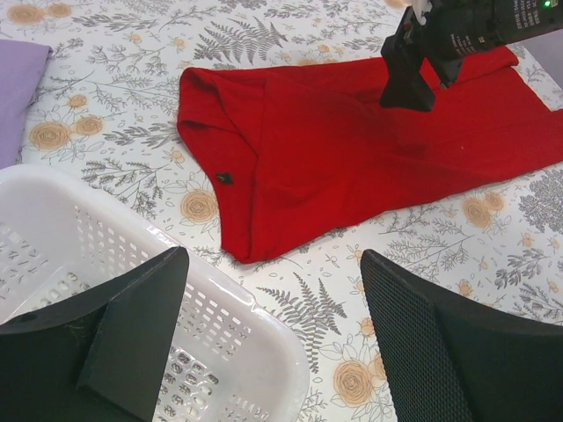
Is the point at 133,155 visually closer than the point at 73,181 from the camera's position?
No

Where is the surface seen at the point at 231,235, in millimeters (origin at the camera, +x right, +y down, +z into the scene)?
(-45, 22, 365)

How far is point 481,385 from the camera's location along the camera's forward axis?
2.43 inches

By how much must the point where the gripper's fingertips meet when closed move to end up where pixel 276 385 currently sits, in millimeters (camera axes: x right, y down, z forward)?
(3, 97, 81)

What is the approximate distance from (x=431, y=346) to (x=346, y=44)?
1.905 feet

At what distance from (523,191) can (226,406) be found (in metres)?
0.501

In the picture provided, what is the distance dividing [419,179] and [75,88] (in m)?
0.445

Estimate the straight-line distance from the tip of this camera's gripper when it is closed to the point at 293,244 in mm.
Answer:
224

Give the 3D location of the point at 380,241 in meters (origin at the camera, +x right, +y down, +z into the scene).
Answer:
(0.125, 0.032, 0.408)

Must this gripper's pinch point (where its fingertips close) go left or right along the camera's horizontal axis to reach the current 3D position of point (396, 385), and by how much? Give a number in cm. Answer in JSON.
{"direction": "right", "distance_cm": 3.9}

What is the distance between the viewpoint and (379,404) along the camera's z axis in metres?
0.327

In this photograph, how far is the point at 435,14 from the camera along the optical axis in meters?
0.348

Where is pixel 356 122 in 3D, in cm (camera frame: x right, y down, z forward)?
(11.4, -12.7, 47.8)

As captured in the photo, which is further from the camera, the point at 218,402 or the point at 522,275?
the point at 522,275

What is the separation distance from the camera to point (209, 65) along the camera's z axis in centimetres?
47.5

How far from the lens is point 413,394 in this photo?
0.300 feet

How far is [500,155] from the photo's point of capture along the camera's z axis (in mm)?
520

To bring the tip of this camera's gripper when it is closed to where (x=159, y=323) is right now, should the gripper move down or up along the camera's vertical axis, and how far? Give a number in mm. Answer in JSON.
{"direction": "down", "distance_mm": 19}

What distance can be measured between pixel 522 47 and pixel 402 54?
1.730ft

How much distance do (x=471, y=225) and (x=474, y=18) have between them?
0.815 ft

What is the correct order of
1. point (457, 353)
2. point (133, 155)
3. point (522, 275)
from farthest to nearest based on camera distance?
1. point (522, 275)
2. point (133, 155)
3. point (457, 353)

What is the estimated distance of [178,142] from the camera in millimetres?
407

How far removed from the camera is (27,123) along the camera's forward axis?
0.376 meters

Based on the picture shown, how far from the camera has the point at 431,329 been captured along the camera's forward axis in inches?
3.20

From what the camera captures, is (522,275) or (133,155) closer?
(133,155)

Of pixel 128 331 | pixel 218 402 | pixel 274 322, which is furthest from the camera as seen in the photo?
pixel 218 402

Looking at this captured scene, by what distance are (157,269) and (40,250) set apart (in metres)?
0.239
